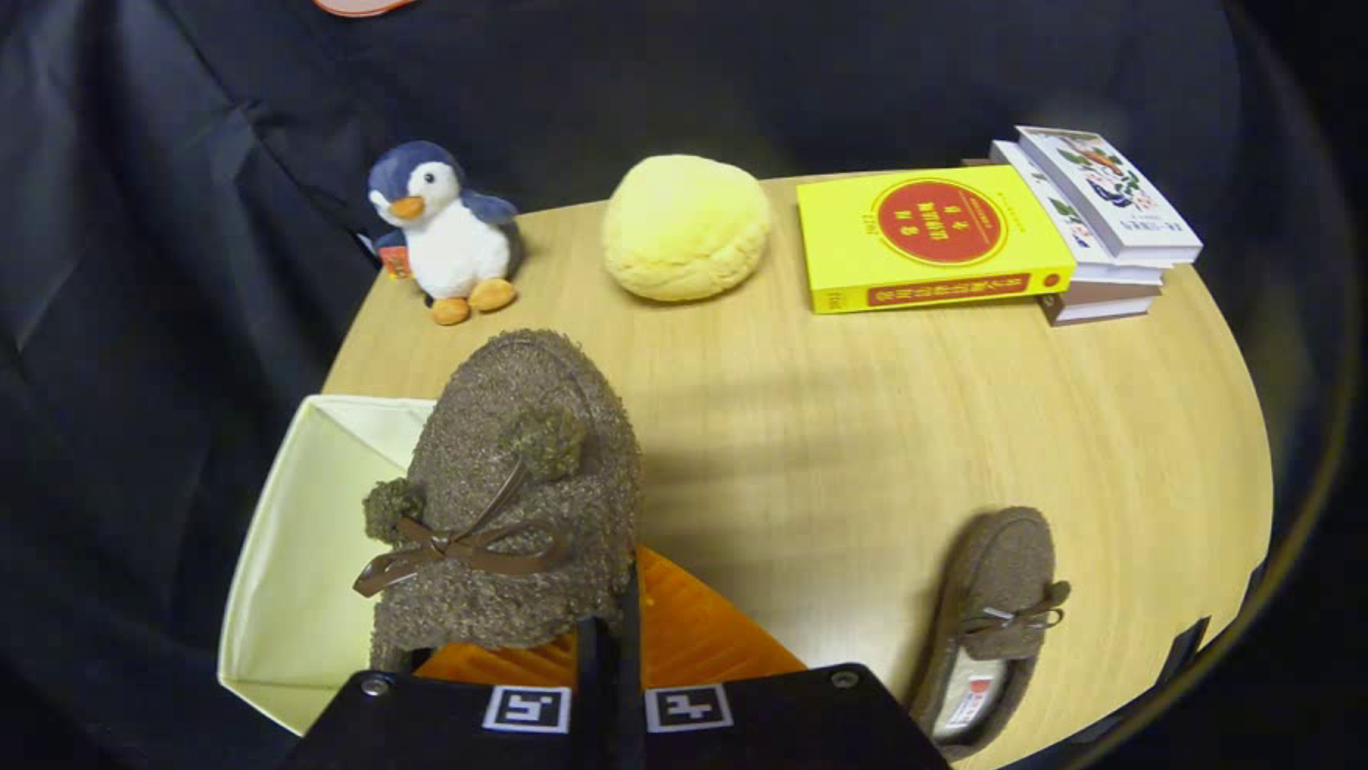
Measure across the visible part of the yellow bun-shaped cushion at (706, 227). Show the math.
Actual size ≈ 15.3 cm
Endpoints: (603, 227), (768, 227)
Size in pixels = 768 − 603 = 165 px
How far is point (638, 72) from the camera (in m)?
0.551
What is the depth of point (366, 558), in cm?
33.9
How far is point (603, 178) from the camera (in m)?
0.713
